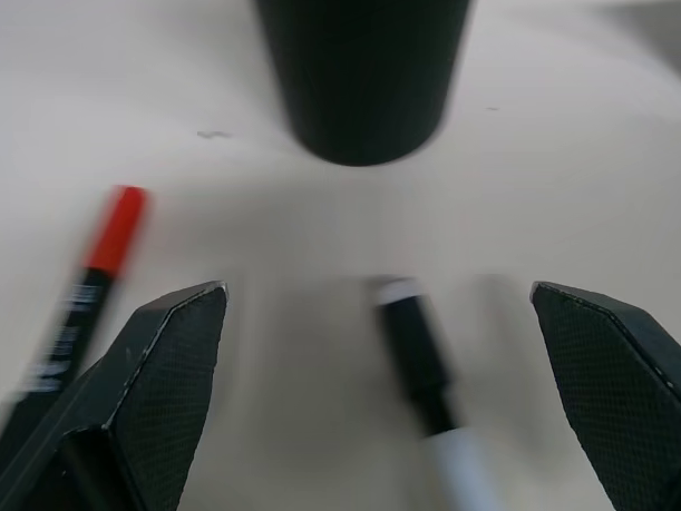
Q1. depth from camera for the surface at [108, 263]
Answer in centimeters. Just the number.
A1. 12.8

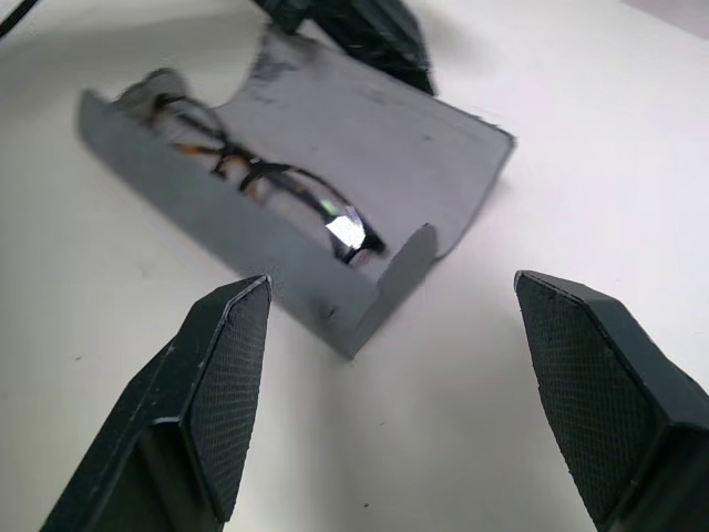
Q2. depth from camera for the surface at [188, 401]
Answer in centimeters. Just the number.
A2. 5.9

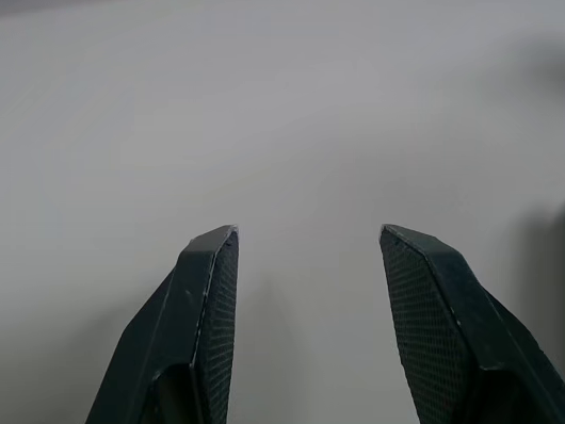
Q3. depth from camera for the surface at [233, 263]
Answer in centimeters. Just the number.
A3. 9.3

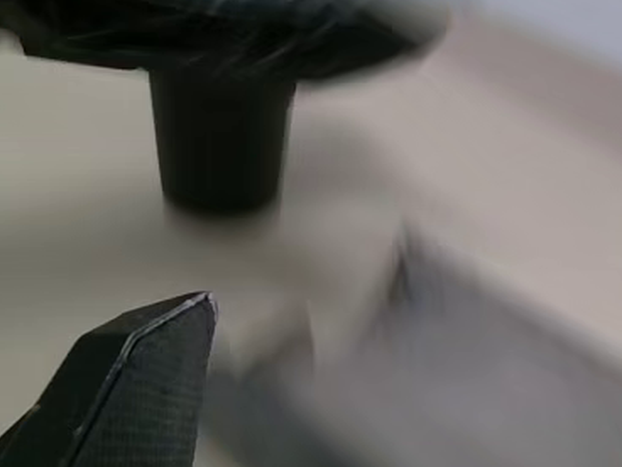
Q4. depth from camera for the surface at [71, 432]
Answer in centimeters. Just the number.
A4. 6.4

